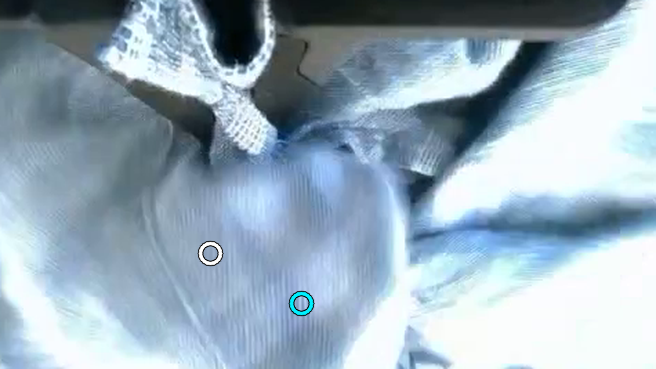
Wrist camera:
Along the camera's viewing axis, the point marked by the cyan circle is 3.7 inches out.
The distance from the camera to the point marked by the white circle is 3.8 inches.
